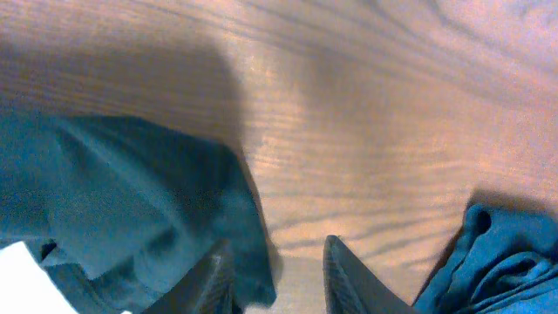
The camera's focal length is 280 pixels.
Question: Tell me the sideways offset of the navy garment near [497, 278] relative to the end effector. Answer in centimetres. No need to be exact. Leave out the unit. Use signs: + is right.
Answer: 22

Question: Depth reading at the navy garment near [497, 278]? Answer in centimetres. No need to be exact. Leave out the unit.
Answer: 29

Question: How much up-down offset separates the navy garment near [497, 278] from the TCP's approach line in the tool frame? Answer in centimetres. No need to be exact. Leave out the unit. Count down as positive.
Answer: 16

